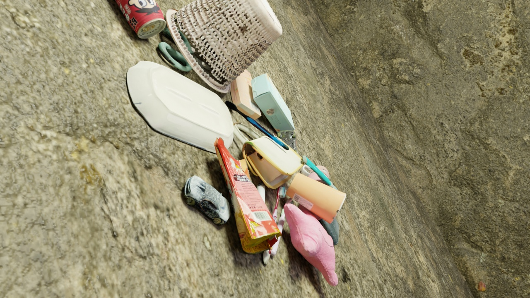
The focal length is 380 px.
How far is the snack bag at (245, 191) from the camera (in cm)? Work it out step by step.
Opposite edges: (220, 137), (252, 253)
True size across the view ~ 22.6 cm
Size in the image = sqrt((252 - 220)**2 + (253 - 137)**2) = 120 px
Distance from the camera = focal length * true size / size in the image = 380 * 22.6 / 120 = 71.6 cm
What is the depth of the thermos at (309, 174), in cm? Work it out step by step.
Opposite edges: (320, 165), (318, 219)
True size across the view ~ 14.4 cm
Size in the image = sqrt((320 - 318)**2 + (219 - 165)**2) = 54 px
Distance from the camera = focal length * true size / size in the image = 380 * 14.4 / 54 = 101.3 cm
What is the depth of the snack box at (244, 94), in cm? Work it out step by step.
Opposite edges: (244, 69), (257, 118)
True size across the view ~ 13.3 cm
Size in the image = sqrt((257 - 244)**2 + (118 - 69)**2) = 51 px
Distance from the camera = focal length * true size / size in the image = 380 * 13.3 / 51 = 99.1 cm
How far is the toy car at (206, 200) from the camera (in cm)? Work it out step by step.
Opposite edges: (185, 184), (229, 216)
True size across the view ~ 9.3 cm
Size in the image = sqrt((229 - 185)**2 + (216 - 184)**2) = 54 px
Distance from the camera = focal length * true size / size in the image = 380 * 9.3 / 54 = 65.4 cm
